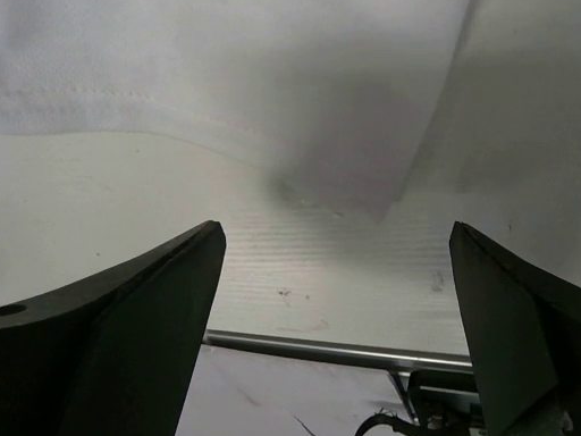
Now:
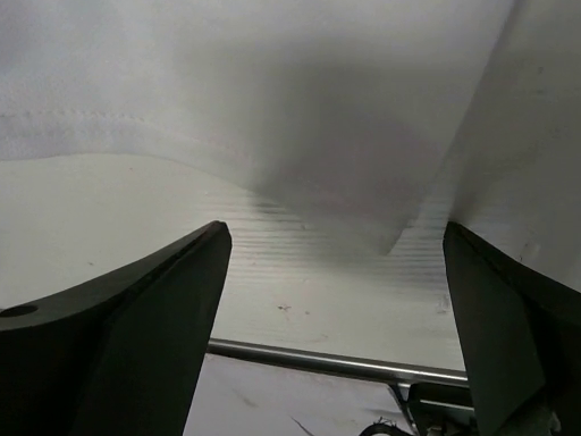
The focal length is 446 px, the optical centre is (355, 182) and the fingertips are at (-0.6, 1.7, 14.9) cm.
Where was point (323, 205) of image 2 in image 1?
[320, 179]
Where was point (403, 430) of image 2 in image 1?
[404, 420]
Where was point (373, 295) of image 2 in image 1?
[370, 275]
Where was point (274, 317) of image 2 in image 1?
[274, 303]
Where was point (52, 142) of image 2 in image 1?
[65, 119]
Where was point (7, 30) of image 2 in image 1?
[25, 10]
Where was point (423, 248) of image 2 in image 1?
[416, 220]
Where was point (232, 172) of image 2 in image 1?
[234, 148]
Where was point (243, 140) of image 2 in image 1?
[245, 115]
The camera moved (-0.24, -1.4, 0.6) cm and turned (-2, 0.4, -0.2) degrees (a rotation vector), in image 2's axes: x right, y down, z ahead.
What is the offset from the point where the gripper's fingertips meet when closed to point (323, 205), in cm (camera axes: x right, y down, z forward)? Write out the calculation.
Match in image 1: (320, 179)
Lens distortion: small
Without the rotation = (320, 179) rotated by (2, -0.4, 0.2) degrees = (317, 163)
Shift in y = 163 - 205 = -42 px
Pixels from centre = 163 - 182 = -19 px
Depth = (focal length * move down - pixels from centre * move ahead) / shift = (446 * (-1.4) - (-19) * 0.6) / (-42) = (-624.4 - (-11.4)) / (-42) = -613 / (-42) = 14.6 cm
Right of the camera = (x - centre x) * depth / focal length = (323 - 355) * 14.6 / 446 = -1.0 cm
Down from the camera = (y - centre y) * depth / focal length = (205 - 182) * 14.6 / 446 = 0.8 cm
Offset = (right, down, depth) - fingertips = (-1.0, 0.8, 14.6) - (-0.6, 1.7, 14.9) = (-0.4, -0.9, -0.3) cm
Between the fingers? yes
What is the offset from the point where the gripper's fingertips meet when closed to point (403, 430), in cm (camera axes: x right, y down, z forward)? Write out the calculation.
Match in image 1: (404, 420)
Lens distortion: small
Without the rotation = (404, 420) rotated by (2, -0.4, 0.2) degrees = (399, 400)
Shift in y = 400 - 430 = -30 px
Pixels from centre = 400 - 182 = 218 px
Depth = (focal length * move down - pixels from centre * move ahead) / shift = (446 * (-1.4) - 218 * 0.6) / (-30) = (-624.4 - 130.8) / (-30) = -755.2 / (-30) = 25.2 cm
Right of the camera: about 2.7 cm
Down from the camera: about 14.2 cm
Offset = (right, down, depth) - fingertips = (2.7, 14.2, 25.2) - (-0.6, 1.7, 14.9) = (3.3, 12.5, 10.3) cm
Between the fingers? no
